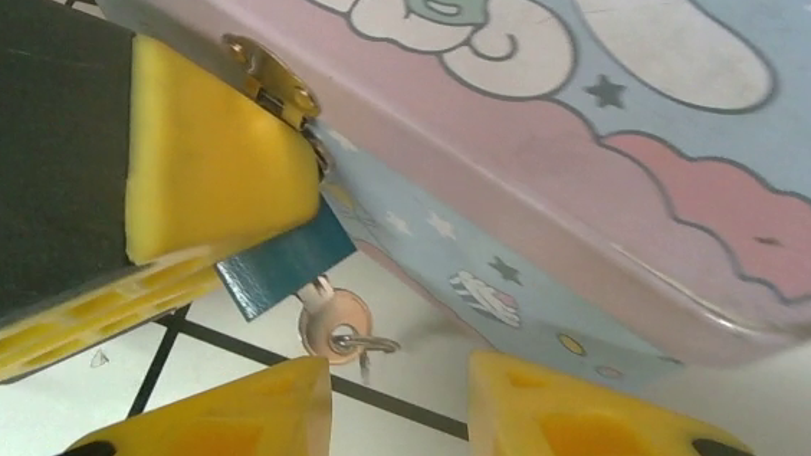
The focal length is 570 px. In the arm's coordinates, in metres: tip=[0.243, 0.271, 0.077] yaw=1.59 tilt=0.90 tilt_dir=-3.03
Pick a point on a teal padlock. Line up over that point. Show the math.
Teal padlock: at (282, 261)
Where the gripper would land: (426, 404)
Error right in the image ~ -0.022 m
Error up in the image ~ 0.021 m
Image right, in the arm's axes = (cos(yaw), sin(yaw)) = (cos(1.59), sin(1.59)) = (-0.019, 1.000)
Image up, in the arm's axes = (-sin(yaw), cos(yaw)) = (-1.000, -0.019)
Move = error right * image right + error up * image up = -0.022 * (-0.019, 1.000) + 0.021 * (-1.000, -0.019) = (-0.021, -0.022) m
Target = tip + move = (0.243, 0.271) + (-0.021, -0.022) = (0.222, 0.249) m
Distance to move = sqrt((-0.021)**2 + (-0.022)**2) = 0.030 m
Lined up already (within 0.02 m)? 0.030 >= 0.02, so no
